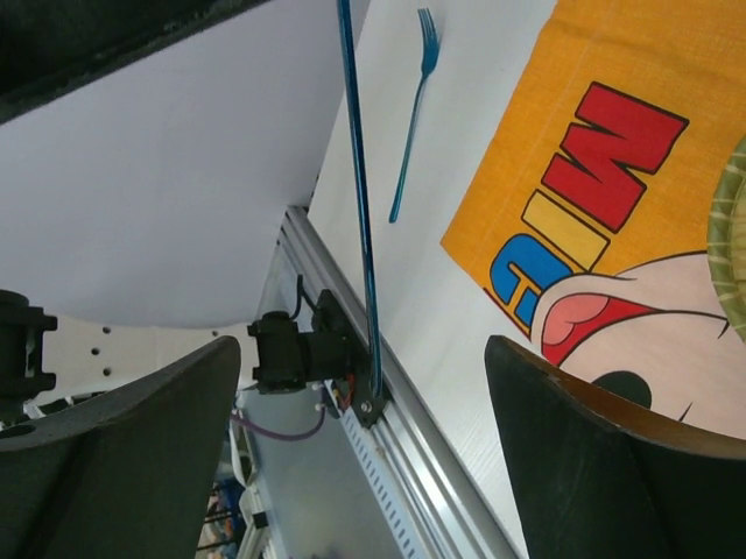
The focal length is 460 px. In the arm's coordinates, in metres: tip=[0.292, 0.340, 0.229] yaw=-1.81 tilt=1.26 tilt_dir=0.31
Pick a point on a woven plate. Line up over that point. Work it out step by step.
Woven plate: at (726, 227)
Where the gripper would land: (673, 334)
Gap right in the picture ≈ 0.036 m
Gap up in the picture ≈ 0.055 m
Picture right, in the arm's axes = (cos(yaw), sin(yaw)) = (cos(-1.81), sin(-1.81)) = (-0.237, -0.972)
Picture up, in the arm's axes = (-sin(yaw), cos(yaw)) = (0.972, -0.237)
Move = gap right × picture right + gap up × picture up = 0.036 × (-0.237, -0.972) + 0.055 × (0.972, -0.237) = (0.045, -0.048) m
Goal = tip + move = (0.292, 0.340) + (0.045, -0.048) = (0.337, 0.292) m
Distance to move = √(0.045² + (-0.048)²) = 0.066 m
Lined up before the move (within 0.02 m)? 0.066 ≥ 0.02, so no
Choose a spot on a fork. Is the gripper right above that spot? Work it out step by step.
Fork: at (431, 46)
Where the gripper would land: (673, 334)
Gap right in the picture ≈ -0.205 m
Gap up in the picture ≈ 0.277 m
Picture right, in the arm's axes = (cos(yaw), sin(yaw)) = (cos(-1.81), sin(-1.81)) = (-0.237, -0.972)
Picture up, in the arm's axes = (-sin(yaw), cos(yaw)) = (0.972, -0.237)
Move = gap right × picture right + gap up × picture up = -0.205 × (-0.237, -0.972) + 0.277 × (0.972, -0.237) = (0.318, 0.134) m
Goal = tip + move = (0.292, 0.340) + (0.318, 0.134) = (0.610, 0.474) m
Distance to move = √(0.318² + 0.134²) = 0.345 m
Lined up (within 0.02 m)? 0.345 ≥ 0.02, so no
